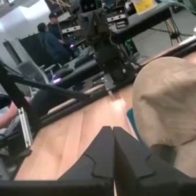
Point column 164, row 136 nearer to the lens than point column 117, row 68? Return a boolean. True
Point column 175, row 175 nearer to the lens than point column 70, row 64? Return a boolean. True
Point column 160, row 86 nearer to the lens than point column 92, row 76? Return a boolean. True
Find the depth of point column 170, row 25. (Unit: cm) 136.5 cm.
